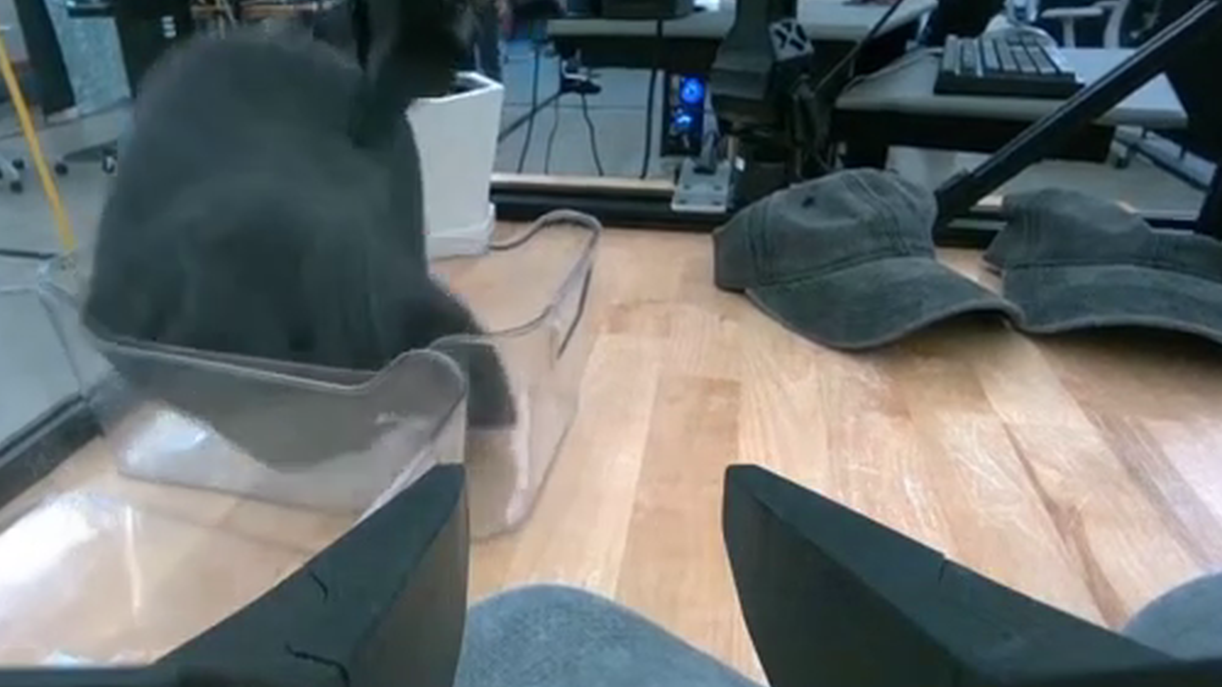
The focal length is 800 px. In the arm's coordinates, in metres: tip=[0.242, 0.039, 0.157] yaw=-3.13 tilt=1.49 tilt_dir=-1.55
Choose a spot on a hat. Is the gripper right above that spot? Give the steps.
Hat: pixel (277, 209)
Going straight down, the gripper lands: below the picture
Error right in the picture ≈ -0.115 m
Error up in the picture ≈ 0.247 m
Picture right, in the arm's axes = (cos(yaw), sin(yaw)) = (cos(-3.13), sin(-3.13)) = (-1.000, -0.012)
Picture up, in the arm's axes = (-sin(yaw), cos(yaw)) = (0.012, -1.000)
Move = error right × picture right + error up × picture up = -0.115 × (-1.000, -0.012) + 0.247 × (0.012, -1.000) = (0.118, -0.246) m
New position = tip + move = (0.242, 0.039) + (0.118, -0.246) = (0.360, -0.207) m
Length of the move = √(0.118² + (-0.246)²) = 0.273 m
Lined up (within 0.02 m)? 0.273 ≥ 0.02, so no
